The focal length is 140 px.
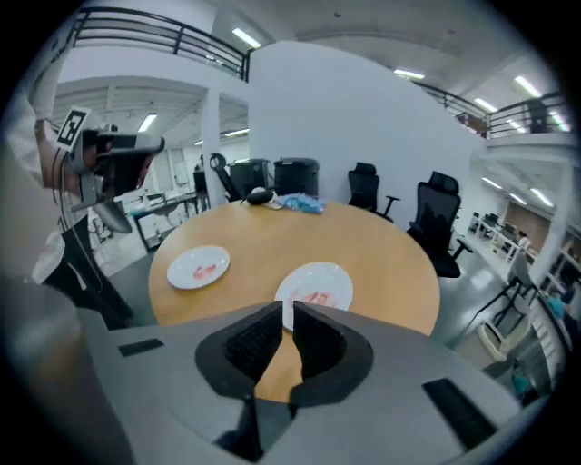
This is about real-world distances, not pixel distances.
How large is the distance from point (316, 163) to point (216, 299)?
1876 millimetres

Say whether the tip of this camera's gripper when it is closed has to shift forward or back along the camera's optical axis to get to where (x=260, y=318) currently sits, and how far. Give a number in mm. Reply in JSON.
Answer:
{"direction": "back", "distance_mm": 27}

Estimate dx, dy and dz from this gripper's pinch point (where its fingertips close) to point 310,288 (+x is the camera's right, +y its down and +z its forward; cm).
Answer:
(5.1, 5.2, 14.9)

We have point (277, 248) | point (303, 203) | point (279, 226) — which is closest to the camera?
point (277, 248)

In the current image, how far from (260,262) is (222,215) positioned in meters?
0.39

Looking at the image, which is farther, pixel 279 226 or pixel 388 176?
pixel 388 176

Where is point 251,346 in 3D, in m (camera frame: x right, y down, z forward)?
(-0.022, 0.067, 0.067)

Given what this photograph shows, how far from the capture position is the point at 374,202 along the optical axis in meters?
1.81

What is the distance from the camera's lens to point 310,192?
68.25 inches

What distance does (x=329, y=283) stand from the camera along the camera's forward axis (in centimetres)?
26.5

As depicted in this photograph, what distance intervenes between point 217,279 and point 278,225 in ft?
1.00

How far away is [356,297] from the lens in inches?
9.36

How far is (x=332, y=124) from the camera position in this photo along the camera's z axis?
1.69 metres

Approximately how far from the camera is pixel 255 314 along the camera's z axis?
0.08m

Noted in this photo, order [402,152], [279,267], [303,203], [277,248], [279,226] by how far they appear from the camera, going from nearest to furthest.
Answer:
[279,267], [277,248], [279,226], [303,203], [402,152]

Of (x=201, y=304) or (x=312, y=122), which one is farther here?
(x=312, y=122)

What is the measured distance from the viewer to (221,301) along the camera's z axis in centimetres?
22.1

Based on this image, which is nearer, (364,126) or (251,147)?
(364,126)

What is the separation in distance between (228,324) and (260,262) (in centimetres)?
26.1

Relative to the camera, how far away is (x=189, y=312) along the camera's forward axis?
190 millimetres

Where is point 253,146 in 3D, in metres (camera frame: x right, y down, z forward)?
(-0.639, -1.674, 2.305)

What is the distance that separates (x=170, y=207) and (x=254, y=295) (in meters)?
2.17

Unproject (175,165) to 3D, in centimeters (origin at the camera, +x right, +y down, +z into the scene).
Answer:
(-391.4, -241.7, 370.8)

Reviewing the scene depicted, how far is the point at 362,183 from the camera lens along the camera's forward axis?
1.77m

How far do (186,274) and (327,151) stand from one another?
229.9 cm

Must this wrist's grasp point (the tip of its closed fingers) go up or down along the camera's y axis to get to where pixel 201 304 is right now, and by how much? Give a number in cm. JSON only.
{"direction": "down", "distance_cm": 7.5}

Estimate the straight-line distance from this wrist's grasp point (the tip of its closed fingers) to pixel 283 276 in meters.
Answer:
0.18
